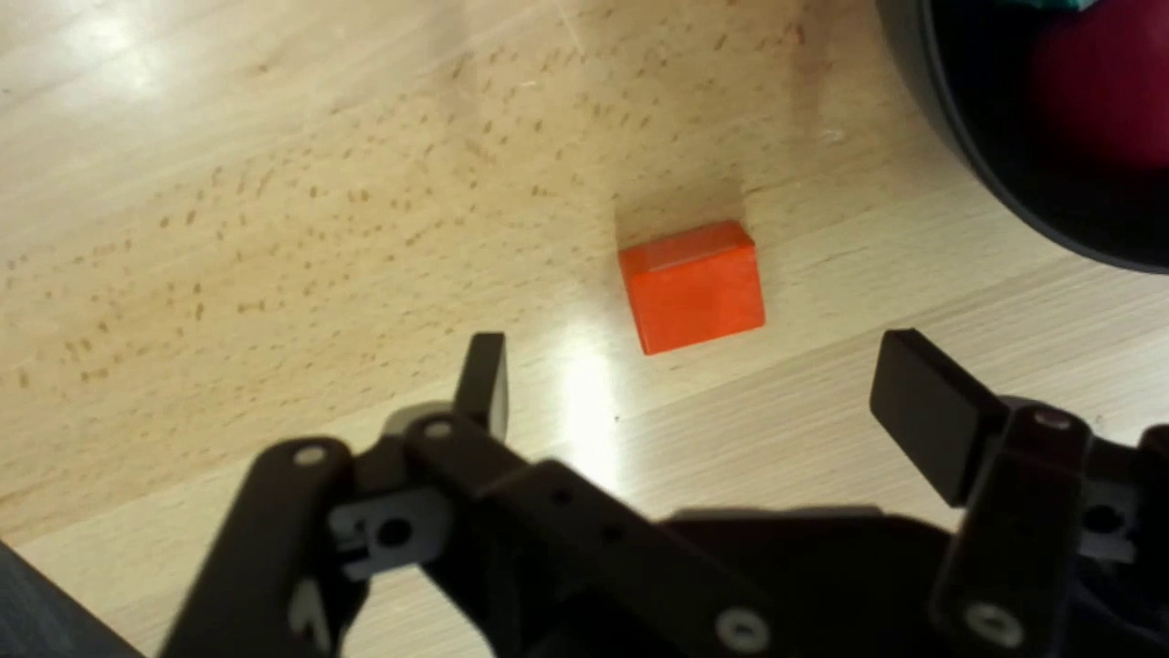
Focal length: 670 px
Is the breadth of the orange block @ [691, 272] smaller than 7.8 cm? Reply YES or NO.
YES
